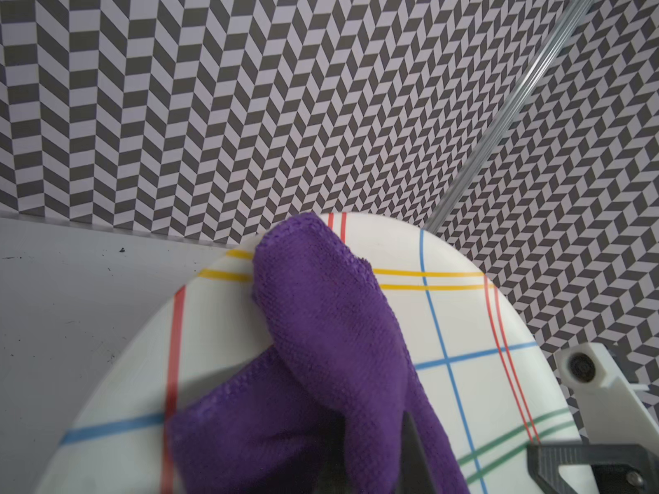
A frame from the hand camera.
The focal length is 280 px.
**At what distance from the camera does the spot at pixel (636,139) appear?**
around 49.2 centimetres

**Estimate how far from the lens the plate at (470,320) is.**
around 16.0 centimetres

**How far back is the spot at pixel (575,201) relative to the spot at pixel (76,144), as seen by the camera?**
around 16.2 centimetres

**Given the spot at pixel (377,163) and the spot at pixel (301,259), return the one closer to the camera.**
the spot at pixel (301,259)

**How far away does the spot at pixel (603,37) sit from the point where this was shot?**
around 54.1 centimetres

